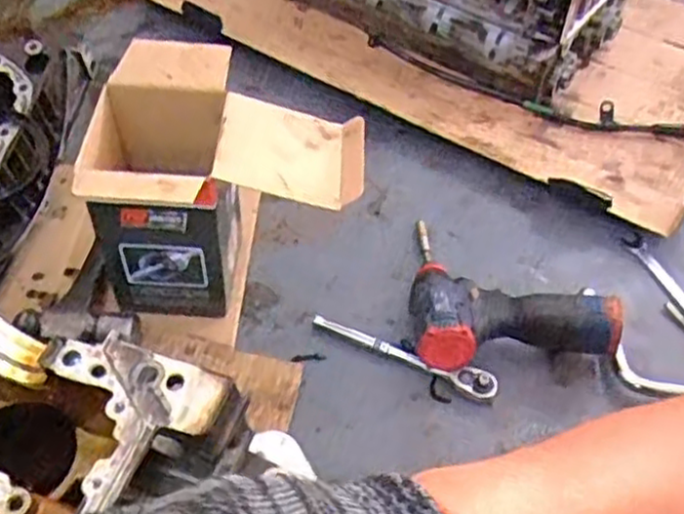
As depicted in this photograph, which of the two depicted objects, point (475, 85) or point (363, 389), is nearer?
point (363, 389)

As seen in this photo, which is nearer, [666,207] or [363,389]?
[363,389]

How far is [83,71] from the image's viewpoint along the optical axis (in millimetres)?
860

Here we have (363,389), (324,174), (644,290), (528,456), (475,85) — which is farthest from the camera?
(475,85)

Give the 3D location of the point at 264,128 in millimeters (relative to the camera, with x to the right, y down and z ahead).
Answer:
(-69, -115, 674)

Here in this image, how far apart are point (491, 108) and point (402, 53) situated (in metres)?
0.154

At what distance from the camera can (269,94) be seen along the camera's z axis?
1.052 meters

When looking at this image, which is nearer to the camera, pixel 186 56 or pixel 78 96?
pixel 186 56

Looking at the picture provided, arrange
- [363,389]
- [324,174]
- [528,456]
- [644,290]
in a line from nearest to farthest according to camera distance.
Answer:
[528,456] → [324,174] → [363,389] → [644,290]

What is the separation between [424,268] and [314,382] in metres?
0.170

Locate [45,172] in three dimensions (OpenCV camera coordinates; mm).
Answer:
(-328, -94, 831)

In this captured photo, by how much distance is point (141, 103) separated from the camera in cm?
71.6

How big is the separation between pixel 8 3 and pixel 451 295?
2.874 feet

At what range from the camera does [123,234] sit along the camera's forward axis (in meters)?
0.694

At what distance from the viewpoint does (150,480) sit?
19.62 inches

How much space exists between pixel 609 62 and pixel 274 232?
1.996ft

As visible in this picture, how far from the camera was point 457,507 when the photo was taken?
0.261m

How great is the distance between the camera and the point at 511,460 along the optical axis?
0.302 meters

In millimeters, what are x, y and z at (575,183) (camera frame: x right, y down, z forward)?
(274, -86, 885)

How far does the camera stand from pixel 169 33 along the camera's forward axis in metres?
1.080

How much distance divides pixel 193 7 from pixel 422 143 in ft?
1.275

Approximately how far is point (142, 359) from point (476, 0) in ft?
2.438

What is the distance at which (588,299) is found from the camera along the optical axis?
737mm
